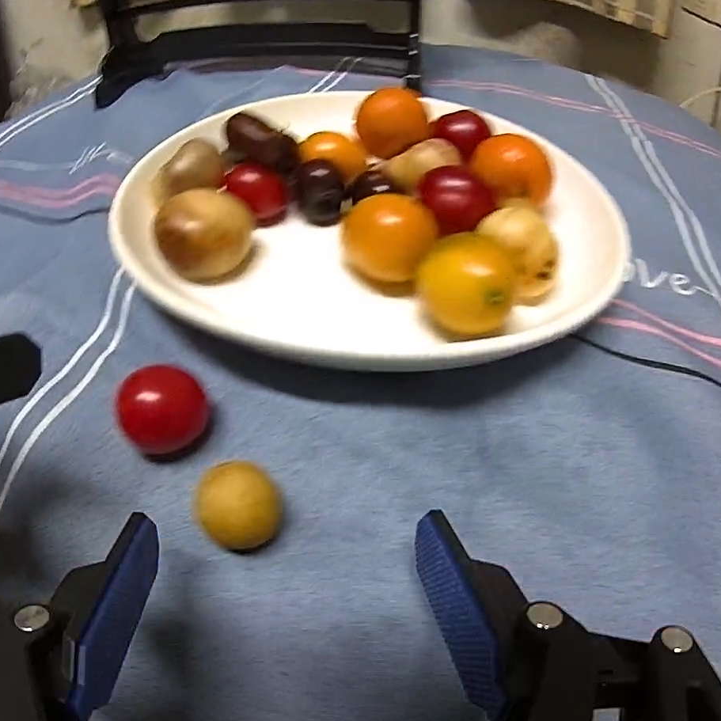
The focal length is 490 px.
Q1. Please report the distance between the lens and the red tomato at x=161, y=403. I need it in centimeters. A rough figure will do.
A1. 15cm

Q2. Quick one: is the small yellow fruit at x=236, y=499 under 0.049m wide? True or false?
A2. true

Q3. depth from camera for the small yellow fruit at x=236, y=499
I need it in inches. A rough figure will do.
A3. 5in

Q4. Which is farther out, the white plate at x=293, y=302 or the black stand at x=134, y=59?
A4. the black stand

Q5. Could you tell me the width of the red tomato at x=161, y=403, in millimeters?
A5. 29mm

